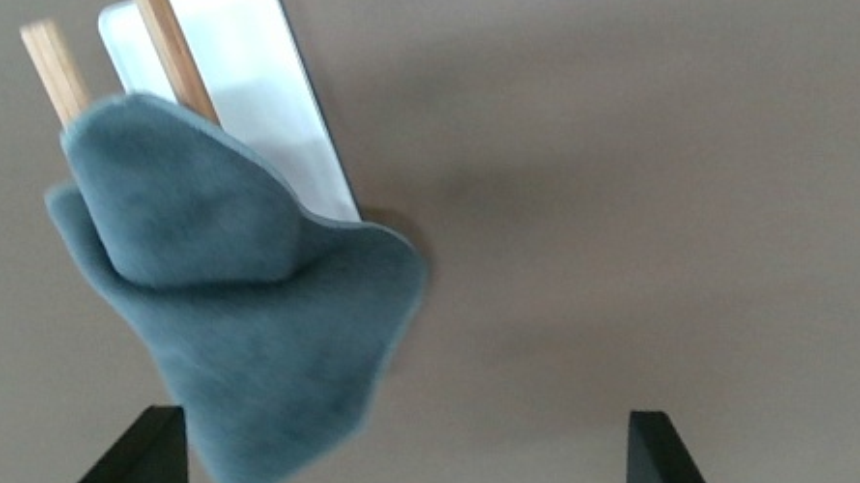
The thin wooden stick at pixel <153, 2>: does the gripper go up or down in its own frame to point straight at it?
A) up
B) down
A
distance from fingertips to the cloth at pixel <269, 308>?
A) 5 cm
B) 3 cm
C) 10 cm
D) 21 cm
D
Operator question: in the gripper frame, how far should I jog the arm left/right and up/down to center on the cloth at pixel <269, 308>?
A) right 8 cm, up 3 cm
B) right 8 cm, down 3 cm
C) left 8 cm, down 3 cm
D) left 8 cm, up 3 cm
C
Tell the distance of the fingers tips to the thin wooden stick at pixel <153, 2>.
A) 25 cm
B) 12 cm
A
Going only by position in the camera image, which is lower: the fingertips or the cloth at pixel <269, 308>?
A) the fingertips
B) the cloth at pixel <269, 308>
A
